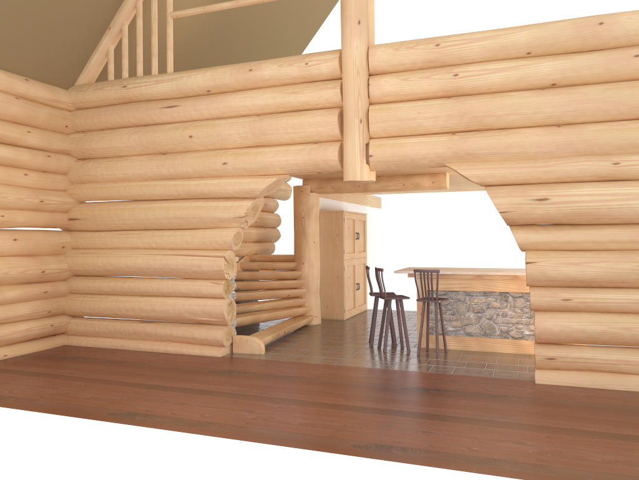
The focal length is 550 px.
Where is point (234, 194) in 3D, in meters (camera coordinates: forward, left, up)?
(8.46, 1.29, 0.70)

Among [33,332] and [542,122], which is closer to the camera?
[542,122]

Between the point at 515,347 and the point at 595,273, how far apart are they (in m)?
2.33

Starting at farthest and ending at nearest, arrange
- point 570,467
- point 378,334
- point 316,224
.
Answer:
point 316,224 → point 378,334 → point 570,467

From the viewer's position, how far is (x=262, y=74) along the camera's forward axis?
8.25 meters

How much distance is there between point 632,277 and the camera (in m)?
6.50

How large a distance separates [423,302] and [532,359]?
5.82 feet

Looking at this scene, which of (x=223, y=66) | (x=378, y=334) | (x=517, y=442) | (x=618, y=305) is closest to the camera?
(x=517, y=442)

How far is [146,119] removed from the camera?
358 inches

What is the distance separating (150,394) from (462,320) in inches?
194

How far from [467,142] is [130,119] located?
549 centimetres

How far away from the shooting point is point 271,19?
12627mm

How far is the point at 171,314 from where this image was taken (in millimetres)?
8801

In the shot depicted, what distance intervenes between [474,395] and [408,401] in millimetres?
821

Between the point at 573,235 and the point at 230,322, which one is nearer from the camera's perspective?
the point at 573,235

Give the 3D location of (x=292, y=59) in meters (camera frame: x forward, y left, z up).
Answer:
(8.12, 0.39, 2.64)

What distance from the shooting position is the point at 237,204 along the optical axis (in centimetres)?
852

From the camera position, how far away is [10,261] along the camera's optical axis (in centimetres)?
851

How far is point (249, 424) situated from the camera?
5.38 meters

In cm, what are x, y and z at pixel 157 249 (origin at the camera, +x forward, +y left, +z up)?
(905, 265, -16)

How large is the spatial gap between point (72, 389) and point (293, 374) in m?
2.72

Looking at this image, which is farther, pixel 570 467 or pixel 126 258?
pixel 126 258

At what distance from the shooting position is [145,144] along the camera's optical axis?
8998mm
